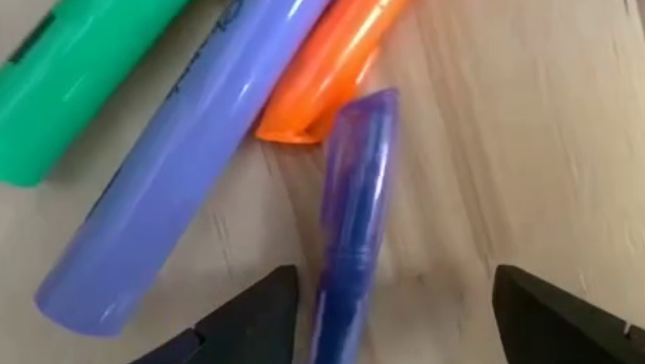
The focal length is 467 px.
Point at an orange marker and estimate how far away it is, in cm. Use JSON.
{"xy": [349, 39], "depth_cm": 9.6}
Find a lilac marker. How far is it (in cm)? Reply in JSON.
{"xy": [199, 135], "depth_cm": 8.5}
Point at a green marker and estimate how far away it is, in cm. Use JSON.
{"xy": [79, 53], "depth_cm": 8.3}
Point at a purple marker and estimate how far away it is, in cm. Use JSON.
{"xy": [346, 254], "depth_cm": 9.7}
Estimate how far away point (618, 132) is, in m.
0.114
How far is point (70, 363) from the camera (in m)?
0.100
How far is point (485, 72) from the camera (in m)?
0.109
